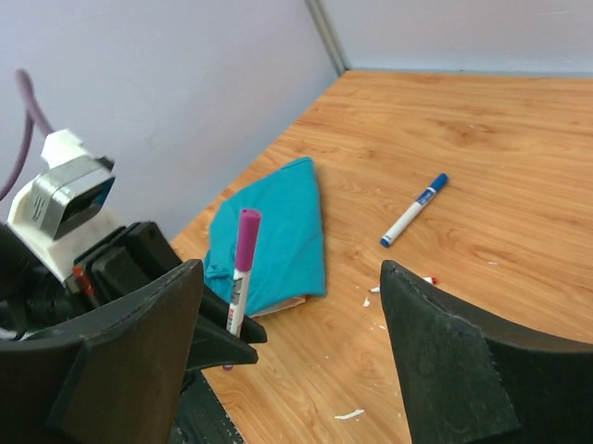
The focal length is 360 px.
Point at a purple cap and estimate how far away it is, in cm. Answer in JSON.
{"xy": [250, 219], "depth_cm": 20.0}
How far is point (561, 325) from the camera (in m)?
0.353
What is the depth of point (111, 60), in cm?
67.2
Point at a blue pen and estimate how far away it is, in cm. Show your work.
Location: (412, 212)
Edge pixels: (382, 245), (446, 175)
Span in the image = √((446 - 382)² + (245 - 175)²) = 95 px
Physical span ≈ 14.4 cm
Distance from the camera = focal length × physical span / span in the image = 360 × 14.4 / 95 = 54.6 cm
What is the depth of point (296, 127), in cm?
86.7
